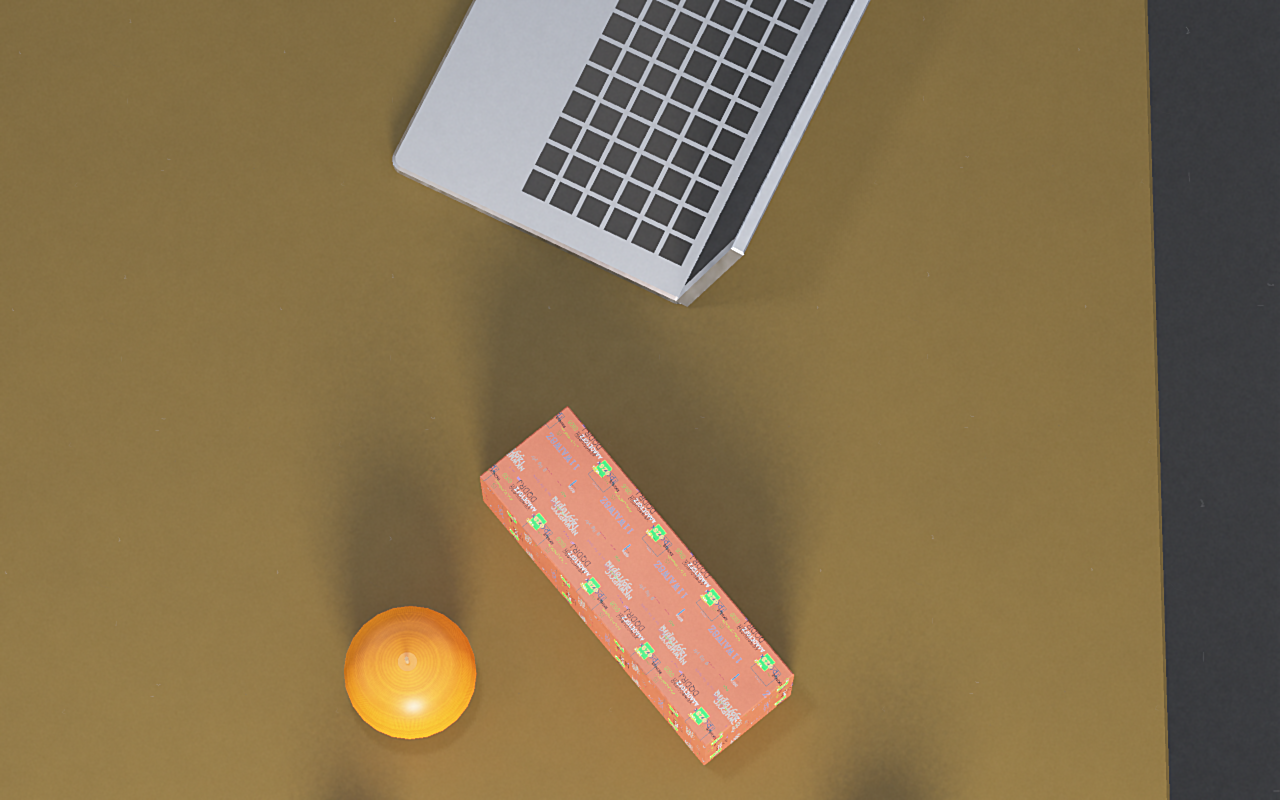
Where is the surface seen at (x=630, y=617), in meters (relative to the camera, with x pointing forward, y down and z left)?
(2.938, 0.130, 0.006)

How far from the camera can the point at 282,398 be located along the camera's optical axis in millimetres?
3044

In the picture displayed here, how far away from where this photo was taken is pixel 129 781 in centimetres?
299.0

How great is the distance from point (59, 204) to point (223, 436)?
0.600 ft

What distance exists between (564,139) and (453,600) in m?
0.299

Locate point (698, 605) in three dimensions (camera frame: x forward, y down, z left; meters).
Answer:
(2.939, 0.123, -0.035)

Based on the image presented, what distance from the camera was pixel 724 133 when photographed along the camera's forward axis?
120.84 inches

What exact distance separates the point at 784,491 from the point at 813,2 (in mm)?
313

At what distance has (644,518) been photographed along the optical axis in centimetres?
295.1

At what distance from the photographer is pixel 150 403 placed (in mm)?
3043

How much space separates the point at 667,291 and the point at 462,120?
0.170 m

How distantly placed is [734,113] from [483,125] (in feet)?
0.517

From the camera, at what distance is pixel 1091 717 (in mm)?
2998

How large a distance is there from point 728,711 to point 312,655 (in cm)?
26.9

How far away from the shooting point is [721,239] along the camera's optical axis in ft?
9.683

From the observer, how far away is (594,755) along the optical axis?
299.3 centimetres

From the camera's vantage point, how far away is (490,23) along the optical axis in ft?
10.127

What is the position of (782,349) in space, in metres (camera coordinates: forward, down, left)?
(3.051, -0.031, -0.089)
